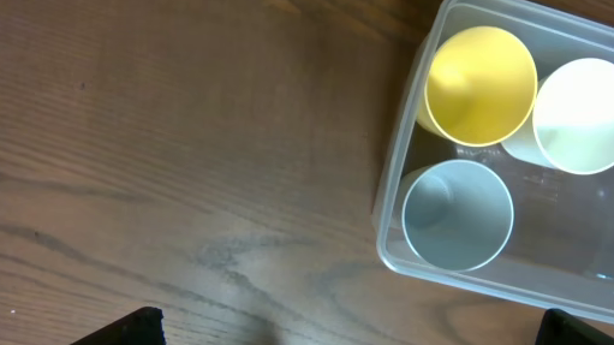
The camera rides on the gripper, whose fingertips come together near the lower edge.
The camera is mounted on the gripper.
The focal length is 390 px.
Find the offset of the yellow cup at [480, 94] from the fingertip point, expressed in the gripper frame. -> right 113 mm, then up 1 mm, then forward 259 mm
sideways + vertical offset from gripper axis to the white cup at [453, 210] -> right 94 mm, then down 93 mm
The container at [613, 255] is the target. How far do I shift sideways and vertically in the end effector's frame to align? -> right 255 mm, then down 145 mm
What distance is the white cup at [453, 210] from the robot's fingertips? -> ~264 mm
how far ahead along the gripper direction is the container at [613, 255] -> ~234 mm
